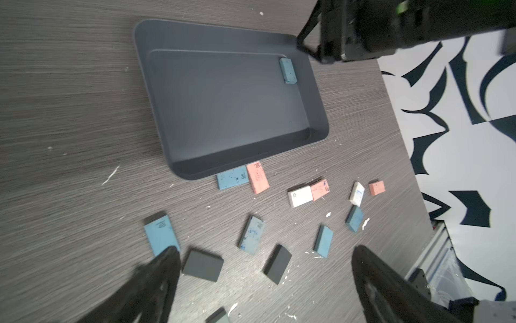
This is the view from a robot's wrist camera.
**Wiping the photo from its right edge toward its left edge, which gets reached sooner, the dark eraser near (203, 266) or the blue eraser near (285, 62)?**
The blue eraser

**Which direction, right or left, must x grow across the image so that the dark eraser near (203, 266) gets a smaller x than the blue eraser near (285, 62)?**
Right

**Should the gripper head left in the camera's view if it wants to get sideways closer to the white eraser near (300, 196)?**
No

